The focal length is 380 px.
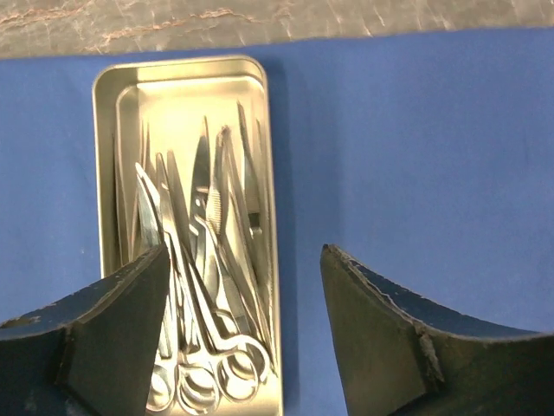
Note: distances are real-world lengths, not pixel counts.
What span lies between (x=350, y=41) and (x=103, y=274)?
0.19 metres

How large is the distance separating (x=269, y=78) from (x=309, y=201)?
7.2cm

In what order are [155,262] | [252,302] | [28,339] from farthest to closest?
[252,302] > [155,262] > [28,339]

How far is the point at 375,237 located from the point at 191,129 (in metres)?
0.12

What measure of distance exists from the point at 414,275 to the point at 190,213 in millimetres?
127

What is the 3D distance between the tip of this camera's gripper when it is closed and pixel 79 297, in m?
0.07

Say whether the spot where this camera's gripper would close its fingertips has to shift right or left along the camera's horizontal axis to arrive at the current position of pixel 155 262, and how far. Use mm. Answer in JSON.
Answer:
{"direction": "left", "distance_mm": 27}

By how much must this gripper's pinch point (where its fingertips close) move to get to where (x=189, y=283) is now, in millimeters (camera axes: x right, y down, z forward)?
(-36, 25, 56)

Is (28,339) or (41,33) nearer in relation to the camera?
(28,339)

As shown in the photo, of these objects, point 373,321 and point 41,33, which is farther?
point 41,33

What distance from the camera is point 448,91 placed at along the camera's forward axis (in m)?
0.21

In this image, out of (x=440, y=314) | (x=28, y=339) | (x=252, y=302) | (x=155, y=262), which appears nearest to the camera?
(x=28, y=339)

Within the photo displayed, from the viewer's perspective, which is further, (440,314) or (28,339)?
(440,314)

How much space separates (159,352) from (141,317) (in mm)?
112

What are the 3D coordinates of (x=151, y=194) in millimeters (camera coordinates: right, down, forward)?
(-72, -8, 207)

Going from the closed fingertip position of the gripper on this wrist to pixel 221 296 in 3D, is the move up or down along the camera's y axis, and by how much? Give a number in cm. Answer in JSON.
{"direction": "down", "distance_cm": 3.2}

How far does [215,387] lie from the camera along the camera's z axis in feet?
0.67

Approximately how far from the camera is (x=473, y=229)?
0.687ft

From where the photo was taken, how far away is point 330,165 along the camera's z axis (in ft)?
0.69

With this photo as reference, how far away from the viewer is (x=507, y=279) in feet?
0.69

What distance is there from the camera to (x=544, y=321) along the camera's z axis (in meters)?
0.21

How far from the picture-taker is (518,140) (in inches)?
8.25

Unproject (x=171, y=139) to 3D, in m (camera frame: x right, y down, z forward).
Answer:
(-0.060, -0.039, 0.208)

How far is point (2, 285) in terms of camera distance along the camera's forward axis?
208 mm

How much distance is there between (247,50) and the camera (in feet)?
0.69

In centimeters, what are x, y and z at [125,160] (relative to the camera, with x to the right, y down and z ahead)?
(-8.6, -2.7, 20.7)

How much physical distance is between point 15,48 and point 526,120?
29.4 centimetres
